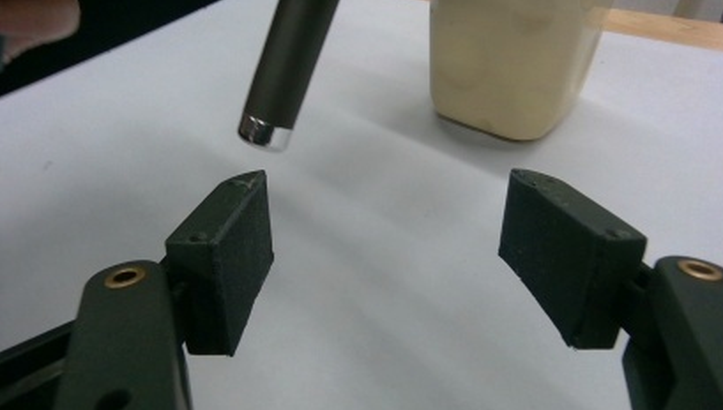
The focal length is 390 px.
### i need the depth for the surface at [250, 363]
163 mm.

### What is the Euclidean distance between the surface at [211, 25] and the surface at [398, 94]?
278 mm.

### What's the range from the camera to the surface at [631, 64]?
285 mm.

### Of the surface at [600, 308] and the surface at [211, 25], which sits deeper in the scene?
The surface at [211, 25].

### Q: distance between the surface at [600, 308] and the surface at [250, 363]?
137 mm.

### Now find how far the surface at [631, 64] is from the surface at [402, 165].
200 mm.

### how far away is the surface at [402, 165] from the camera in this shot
237 mm.

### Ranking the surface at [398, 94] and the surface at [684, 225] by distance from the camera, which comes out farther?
The surface at [398, 94].

